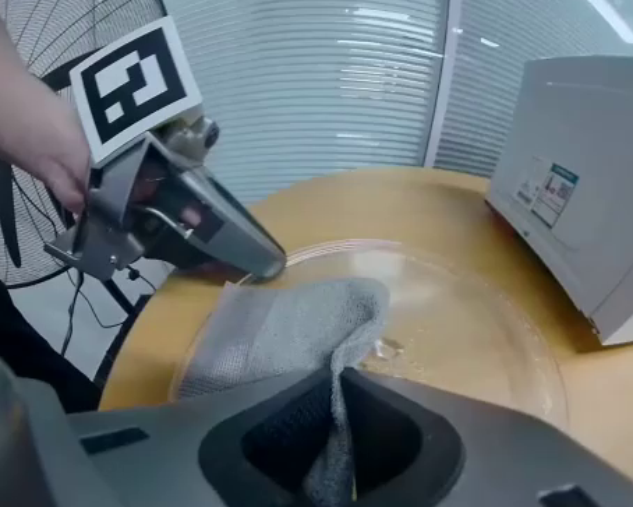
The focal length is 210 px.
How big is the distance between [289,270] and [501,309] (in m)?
0.193

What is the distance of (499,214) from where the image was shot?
0.262 m

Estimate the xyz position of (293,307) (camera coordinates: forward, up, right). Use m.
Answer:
(0.131, -0.034, -0.015)

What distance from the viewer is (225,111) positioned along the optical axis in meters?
0.552

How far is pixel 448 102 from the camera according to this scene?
0.472 m

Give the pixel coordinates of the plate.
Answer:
(474, 330)

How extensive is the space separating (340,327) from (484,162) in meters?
0.773

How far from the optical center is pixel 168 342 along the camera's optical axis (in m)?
0.132

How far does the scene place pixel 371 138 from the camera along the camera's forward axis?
585 mm

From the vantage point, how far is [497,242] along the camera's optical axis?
23.1 centimetres

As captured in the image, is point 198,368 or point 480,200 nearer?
point 198,368

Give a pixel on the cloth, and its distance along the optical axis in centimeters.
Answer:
[280, 321], 12.7 centimeters

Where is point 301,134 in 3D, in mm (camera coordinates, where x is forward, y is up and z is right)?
(593, 356, -48)

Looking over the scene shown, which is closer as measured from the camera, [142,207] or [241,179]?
[142,207]

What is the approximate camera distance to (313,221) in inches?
10.61

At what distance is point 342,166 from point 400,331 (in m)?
0.609

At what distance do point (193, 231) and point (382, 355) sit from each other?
0.141 meters

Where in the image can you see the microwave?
(628, 176)

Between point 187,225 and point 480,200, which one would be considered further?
point 480,200

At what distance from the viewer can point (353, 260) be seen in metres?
0.196
